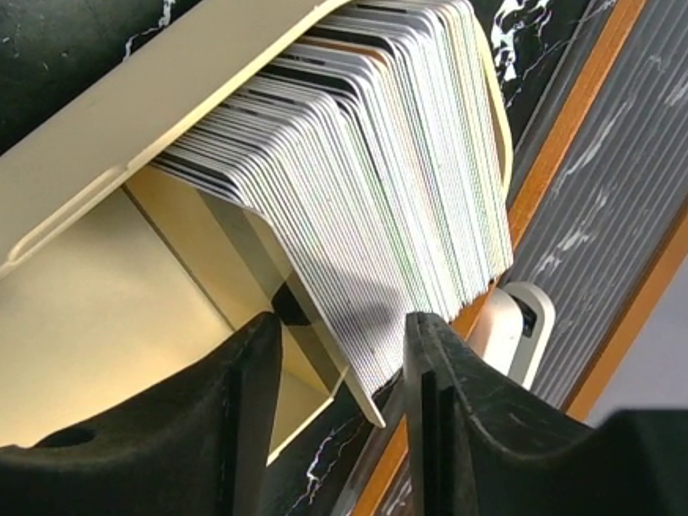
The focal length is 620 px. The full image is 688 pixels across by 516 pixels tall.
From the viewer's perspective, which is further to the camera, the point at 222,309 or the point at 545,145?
the point at 545,145

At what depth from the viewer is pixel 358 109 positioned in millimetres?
117

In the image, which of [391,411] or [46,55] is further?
[391,411]

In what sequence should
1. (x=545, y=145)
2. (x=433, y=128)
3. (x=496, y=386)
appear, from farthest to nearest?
(x=545, y=145) → (x=433, y=128) → (x=496, y=386)

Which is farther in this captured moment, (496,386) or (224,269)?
(224,269)

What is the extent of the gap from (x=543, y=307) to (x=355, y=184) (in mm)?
171

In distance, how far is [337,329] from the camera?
0.14 meters

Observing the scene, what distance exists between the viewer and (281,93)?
0.12 m

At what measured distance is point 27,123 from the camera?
140mm

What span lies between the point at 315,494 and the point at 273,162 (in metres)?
0.22

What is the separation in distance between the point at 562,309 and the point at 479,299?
12.1cm

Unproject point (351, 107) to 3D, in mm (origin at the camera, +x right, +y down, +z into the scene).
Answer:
(2, -28, 116)

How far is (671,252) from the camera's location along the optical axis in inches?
13.96

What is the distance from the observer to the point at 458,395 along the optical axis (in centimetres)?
9.0

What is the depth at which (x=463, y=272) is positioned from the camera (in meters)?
0.16

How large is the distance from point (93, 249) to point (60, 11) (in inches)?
2.23

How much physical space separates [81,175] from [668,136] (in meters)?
0.30

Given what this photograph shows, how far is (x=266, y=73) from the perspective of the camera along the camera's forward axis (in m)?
0.12

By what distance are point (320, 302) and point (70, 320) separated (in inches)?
2.88

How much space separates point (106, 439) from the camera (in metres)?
0.07

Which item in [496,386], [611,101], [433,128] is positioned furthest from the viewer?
[611,101]

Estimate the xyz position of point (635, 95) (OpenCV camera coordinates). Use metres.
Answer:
(0.135, -0.076, 0.278)

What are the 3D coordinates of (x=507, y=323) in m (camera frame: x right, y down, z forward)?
(0.069, 0.027, 0.257)
